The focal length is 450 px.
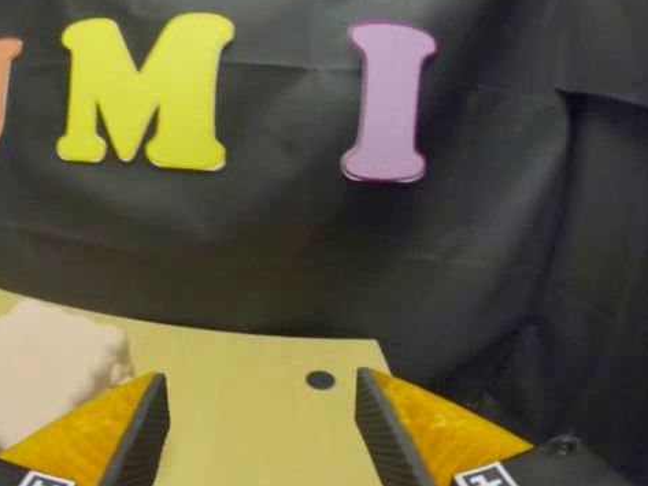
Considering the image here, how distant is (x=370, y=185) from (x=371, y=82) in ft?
0.682

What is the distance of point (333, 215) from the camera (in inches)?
30.69

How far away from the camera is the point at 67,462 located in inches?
3.28

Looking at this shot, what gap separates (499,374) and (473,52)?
2.765 ft

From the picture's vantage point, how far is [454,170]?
0.800 m

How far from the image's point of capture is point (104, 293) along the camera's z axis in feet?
2.686

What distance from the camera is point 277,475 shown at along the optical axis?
51.1cm

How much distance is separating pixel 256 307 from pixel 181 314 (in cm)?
15.8

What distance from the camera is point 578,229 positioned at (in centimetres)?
83.2

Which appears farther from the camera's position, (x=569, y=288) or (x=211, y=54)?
(x=569, y=288)

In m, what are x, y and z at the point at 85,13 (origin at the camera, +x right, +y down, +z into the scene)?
(-0.457, -0.509, 0.635)

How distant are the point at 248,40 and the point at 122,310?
665 mm

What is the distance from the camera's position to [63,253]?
79.1 centimetres

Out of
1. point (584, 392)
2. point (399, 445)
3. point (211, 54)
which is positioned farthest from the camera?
point (584, 392)

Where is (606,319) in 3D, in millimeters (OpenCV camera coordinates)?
(601, 198, 757)

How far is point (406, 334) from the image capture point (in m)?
0.905

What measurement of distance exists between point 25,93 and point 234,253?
0.593 m

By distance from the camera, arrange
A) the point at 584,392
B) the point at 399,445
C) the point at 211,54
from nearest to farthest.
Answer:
1. the point at 399,445
2. the point at 211,54
3. the point at 584,392

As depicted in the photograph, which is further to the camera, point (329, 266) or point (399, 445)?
point (329, 266)

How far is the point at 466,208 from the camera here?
83.3cm

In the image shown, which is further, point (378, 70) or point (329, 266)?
point (329, 266)

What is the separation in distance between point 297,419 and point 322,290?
0.302 meters

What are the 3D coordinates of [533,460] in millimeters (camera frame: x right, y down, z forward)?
(51, 59, 80)
